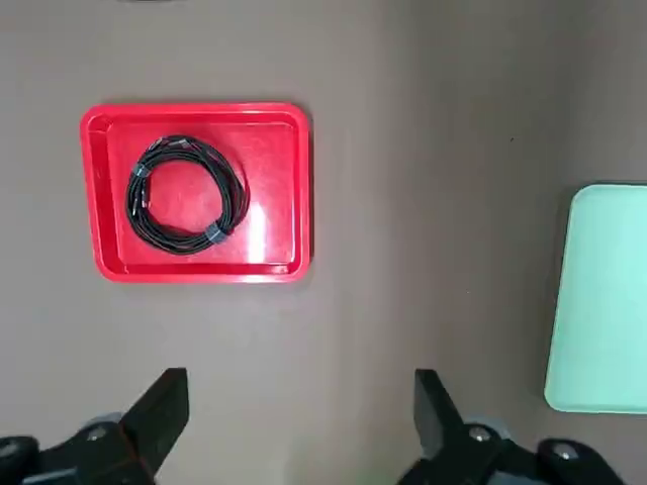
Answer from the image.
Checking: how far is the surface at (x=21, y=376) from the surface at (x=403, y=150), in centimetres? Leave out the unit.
74.3
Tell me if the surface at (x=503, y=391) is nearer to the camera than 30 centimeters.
no
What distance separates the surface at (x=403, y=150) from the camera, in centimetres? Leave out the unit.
59.2
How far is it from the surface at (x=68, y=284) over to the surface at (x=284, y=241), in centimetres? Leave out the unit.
36.5
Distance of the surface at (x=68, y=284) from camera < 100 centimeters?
yes
